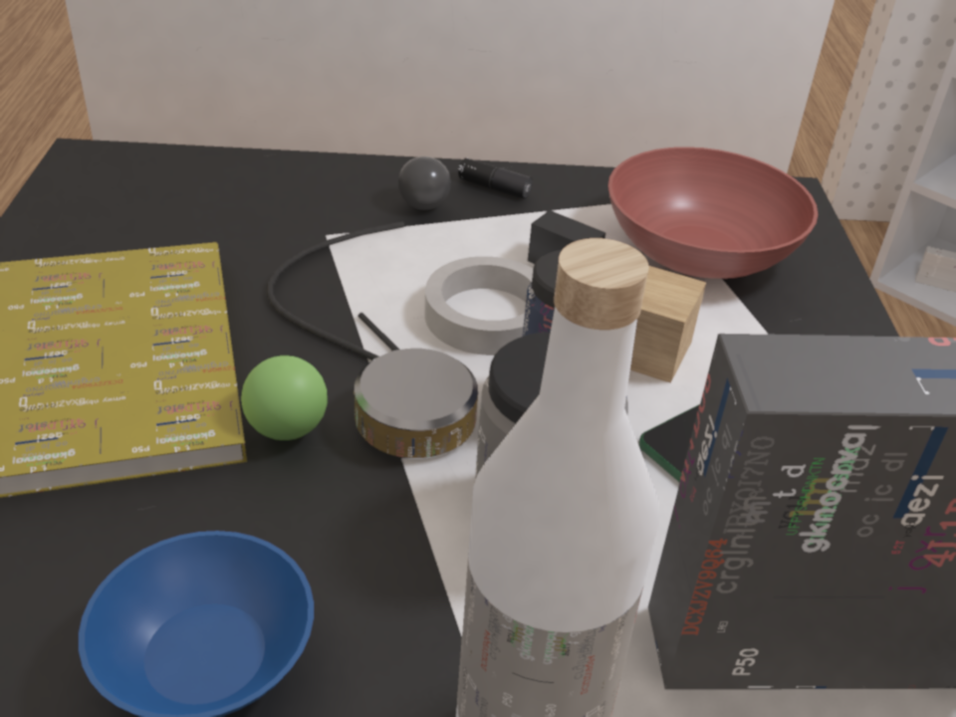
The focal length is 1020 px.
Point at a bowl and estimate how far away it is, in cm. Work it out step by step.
Pixel: (710, 210)
Edge pixels: (610, 200), (812, 227)
Span in the image = sqrt((812 - 610)^2 + (227 - 200)^2) = 204 px
Real span ≈ 17.3 cm
Distance = focal length * real span / span in the image = 1020 * 17.3 / 204 = 86.5 cm
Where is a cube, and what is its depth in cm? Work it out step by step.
Pixel: (665, 324)
Edge pixels: (653, 376), (677, 274)
Span in the image = sqrt((677 - 653)^2 + (376 - 274)^2) = 105 px
Real span ≈ 8.0 cm
Distance = focal length * real span / span in the image = 1020 * 8.0 / 105 = 77.7 cm
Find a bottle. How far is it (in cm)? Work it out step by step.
Pixel: (564, 513)
Edge pixels: (478, 473), (653, 487)
Span in the image = sqrt((653 - 478)^2 + (487 - 473)^2) = 176 px
Real span ≈ 6.9 cm
Distance = focal length * real span / span in the image = 1020 * 6.9 / 176 = 40.0 cm
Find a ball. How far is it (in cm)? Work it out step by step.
Pixel: (284, 397)
Edge pixels: (254, 368), (314, 427)
Span in the image = sqrt((314 - 254)^2 + (427 - 368)^2) = 84 px
Real span ≈ 5.5 cm
Distance = focal length * real span / span in the image = 1020 * 5.5 / 84 = 66.8 cm
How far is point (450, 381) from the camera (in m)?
0.699
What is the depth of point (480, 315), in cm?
82.0
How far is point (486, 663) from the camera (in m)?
0.439
